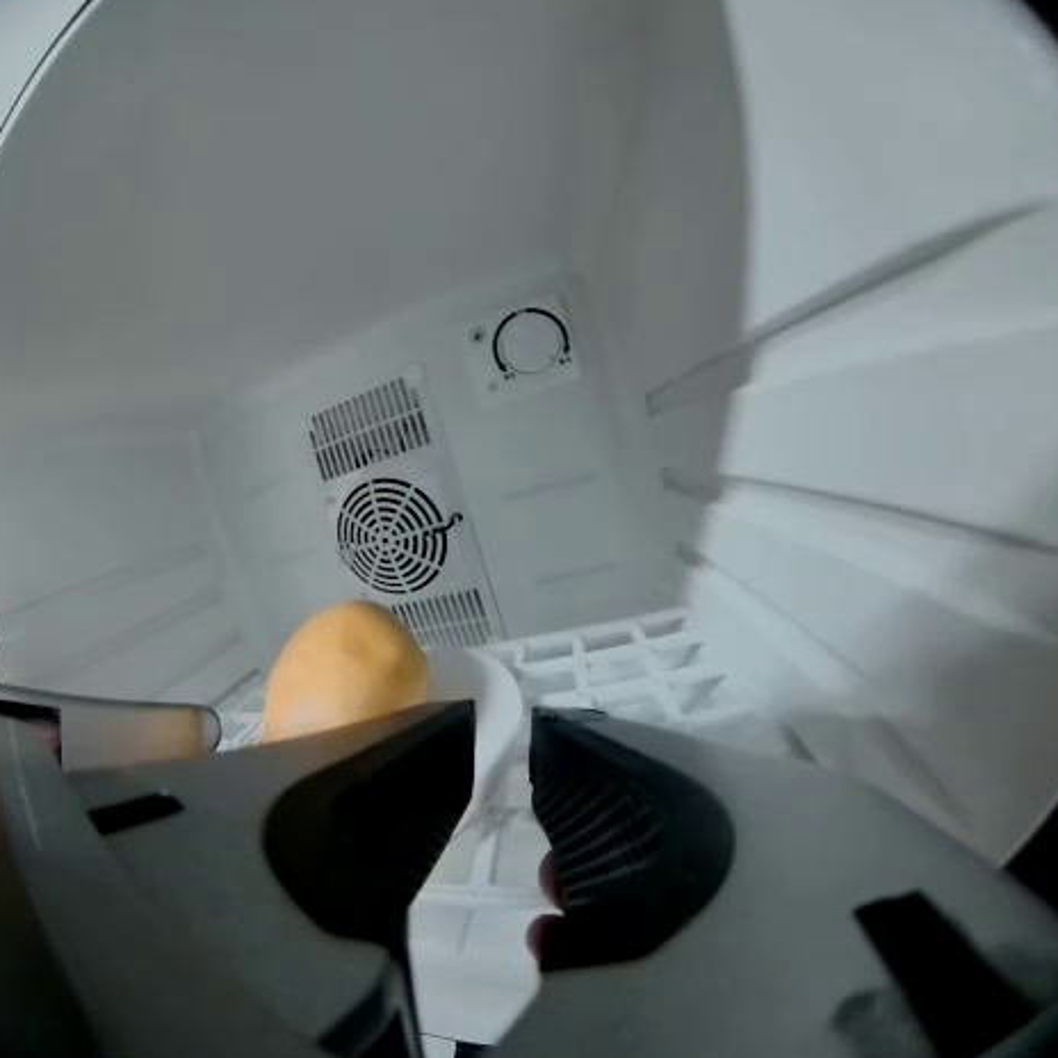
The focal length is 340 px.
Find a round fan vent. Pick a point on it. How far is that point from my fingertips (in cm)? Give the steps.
Where the fingertips would meet: at (480, 695), depth ~ 10.7 cm
Round fan vent: at (391, 525), depth ~ 21.5 cm
Ahead = object depth - fingertip depth = 21.5 - 10.7 = 10.8 cm
Right of the fingertips ~ -6.4 cm
Down from the fingertips ~ -5.8 cm
Straight-line distance = sqrt(ahead**2 + right**2 + down**2) = sqrt(10.8**2 + (-6.4)**2 + (-5.8)**2) = 13.8 cm
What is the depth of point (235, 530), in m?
0.247
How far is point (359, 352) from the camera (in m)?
0.199
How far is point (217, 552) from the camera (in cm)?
24.3
